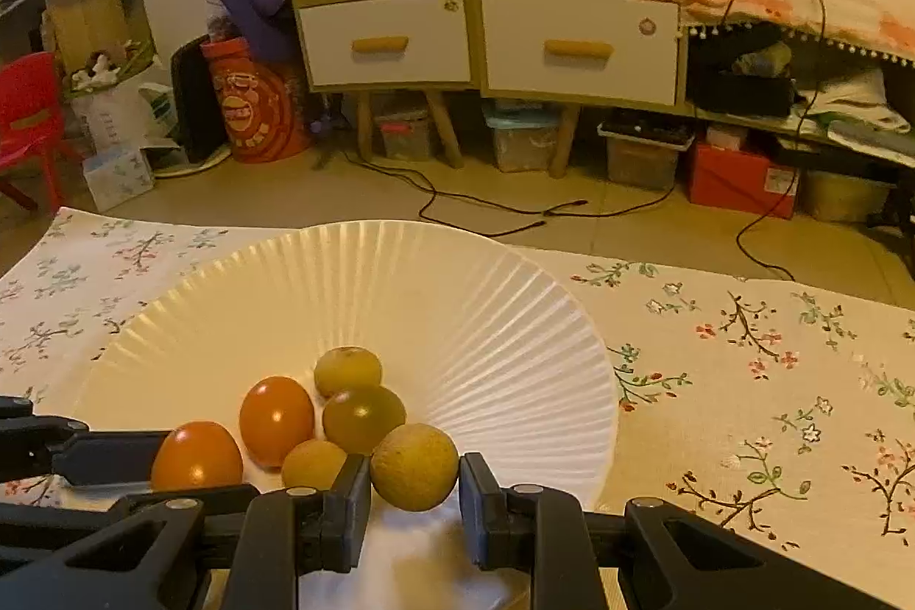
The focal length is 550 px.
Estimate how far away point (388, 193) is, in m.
1.112
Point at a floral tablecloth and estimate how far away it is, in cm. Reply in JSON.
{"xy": [786, 370], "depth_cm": 21.2}
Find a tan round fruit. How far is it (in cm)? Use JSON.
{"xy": [416, 467], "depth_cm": 13.7}
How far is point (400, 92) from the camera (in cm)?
109.6
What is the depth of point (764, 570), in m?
0.060
